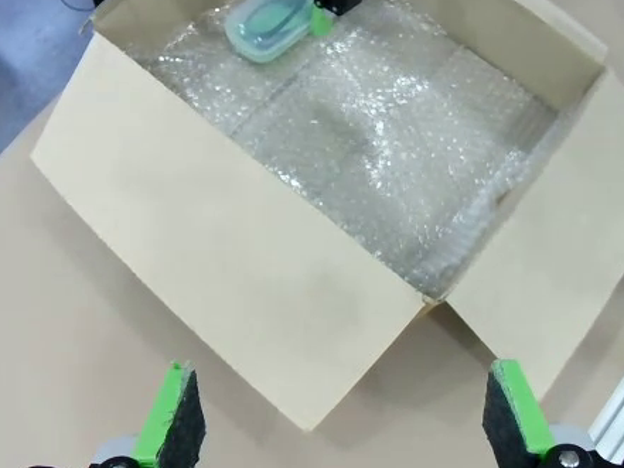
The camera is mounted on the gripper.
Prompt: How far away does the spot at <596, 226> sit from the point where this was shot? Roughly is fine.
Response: Approximately 35 centimetres

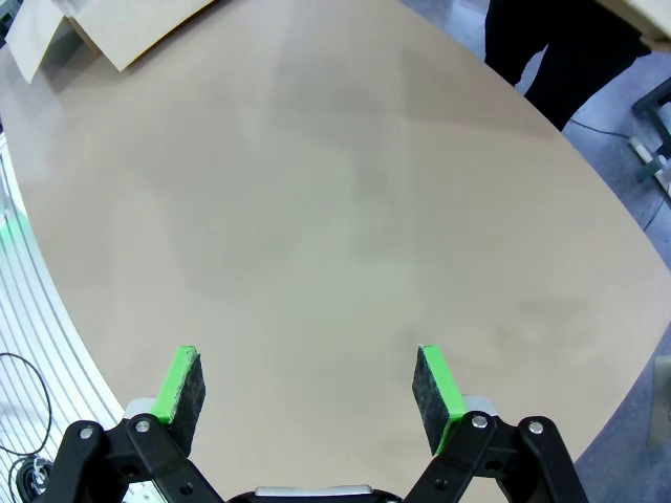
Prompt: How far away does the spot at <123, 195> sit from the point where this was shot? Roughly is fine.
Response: Approximately 40 centimetres

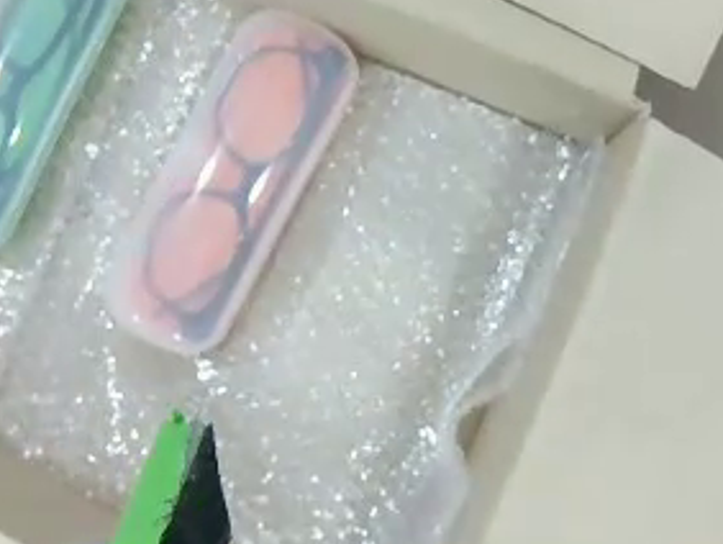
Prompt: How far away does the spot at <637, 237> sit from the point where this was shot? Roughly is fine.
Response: Approximately 33 centimetres

